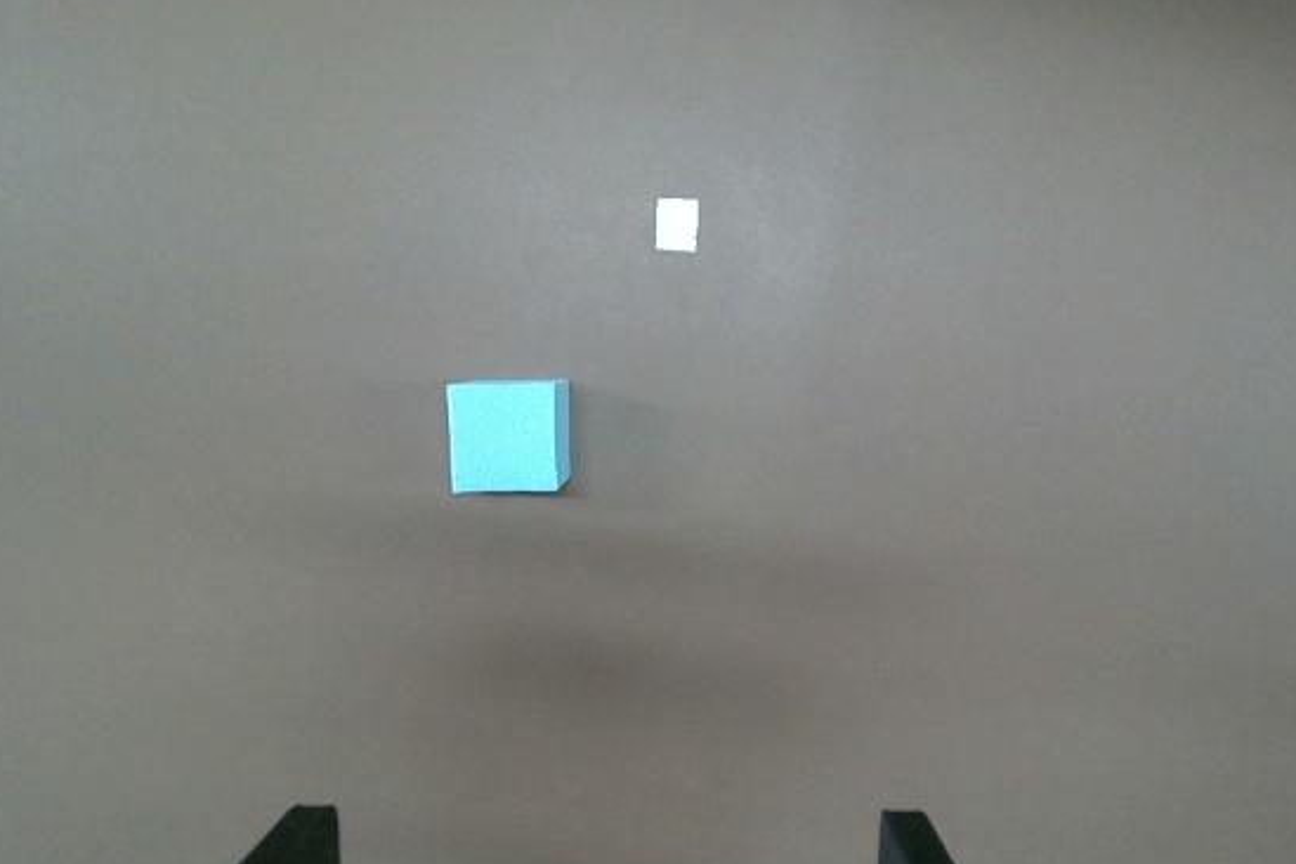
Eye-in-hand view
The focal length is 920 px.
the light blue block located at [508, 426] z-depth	503mm.
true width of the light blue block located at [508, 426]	65mm.
